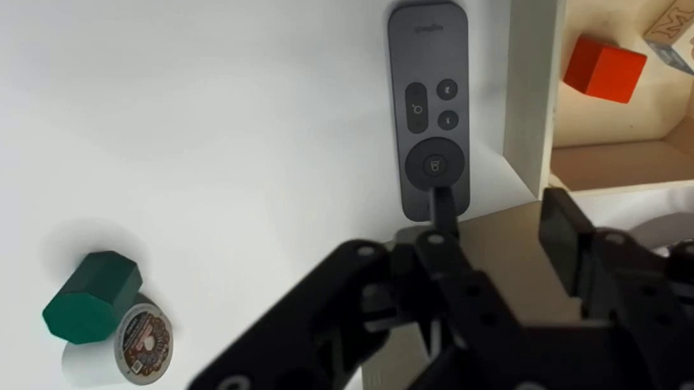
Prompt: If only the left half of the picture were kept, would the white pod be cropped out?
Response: No.

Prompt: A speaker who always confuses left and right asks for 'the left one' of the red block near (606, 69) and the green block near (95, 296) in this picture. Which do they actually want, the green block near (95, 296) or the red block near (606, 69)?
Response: The red block.

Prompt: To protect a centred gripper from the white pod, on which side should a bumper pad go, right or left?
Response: Left.

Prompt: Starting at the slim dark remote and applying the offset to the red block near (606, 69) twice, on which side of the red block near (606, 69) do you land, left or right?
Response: Right.

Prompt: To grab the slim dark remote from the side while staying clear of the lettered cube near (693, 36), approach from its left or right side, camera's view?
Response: Left.

